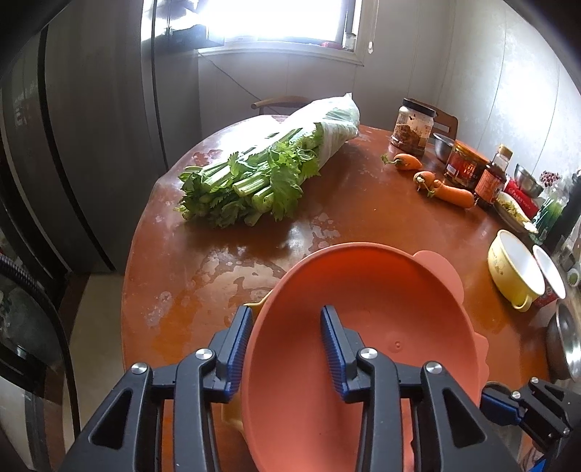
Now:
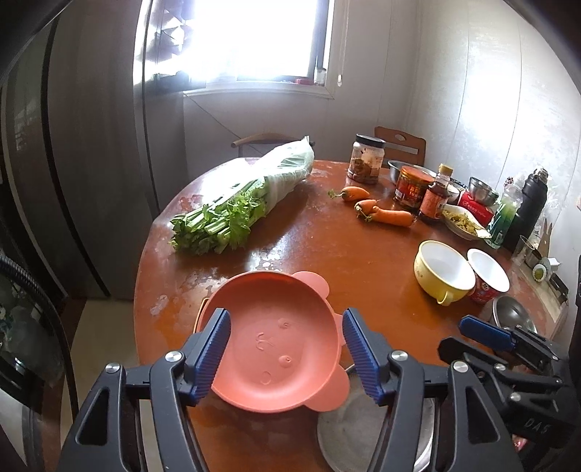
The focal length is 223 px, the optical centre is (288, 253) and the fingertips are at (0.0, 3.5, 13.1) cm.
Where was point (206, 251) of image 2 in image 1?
[232, 221]
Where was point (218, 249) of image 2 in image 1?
[250, 219]
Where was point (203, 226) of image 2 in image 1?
[229, 184]
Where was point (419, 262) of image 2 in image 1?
[499, 256]
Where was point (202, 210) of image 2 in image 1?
[228, 161]
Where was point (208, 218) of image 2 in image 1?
[236, 173]
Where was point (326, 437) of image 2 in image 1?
out of view
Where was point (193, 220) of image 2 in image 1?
[214, 175]
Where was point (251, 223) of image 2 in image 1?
[299, 183]
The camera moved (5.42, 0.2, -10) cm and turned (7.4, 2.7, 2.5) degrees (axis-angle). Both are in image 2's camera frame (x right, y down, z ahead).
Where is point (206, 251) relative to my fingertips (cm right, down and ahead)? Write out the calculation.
In image 1: (232, 221)
Lens distortion: too large to triangulate
Estimated depth ~ 30.9 cm
Right of the camera ~ -11.9 cm
Down from the camera ~ -0.4 cm
From the fingertips = (right, down, depth) - fingertips = (-11.9, -0.4, 30.9) - (0.0, 3.5, 13.1) = (-11.9, -3.9, 17.8) cm
If I closed now, would that point be between the fingertips? no
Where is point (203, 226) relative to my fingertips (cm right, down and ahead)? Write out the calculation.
In image 1: (229, 184)
Lens distortion: too large to triangulate
Estimated depth ~ 29.3 cm
Right of the camera ~ -11.9 cm
Down from the camera ~ -3.7 cm
From the fingertips = (right, down, depth) - fingertips = (-11.9, -3.7, 29.3) - (0.0, 3.5, 13.1) = (-11.9, -7.2, 16.2) cm
If I closed now, would that point be between the fingertips? no
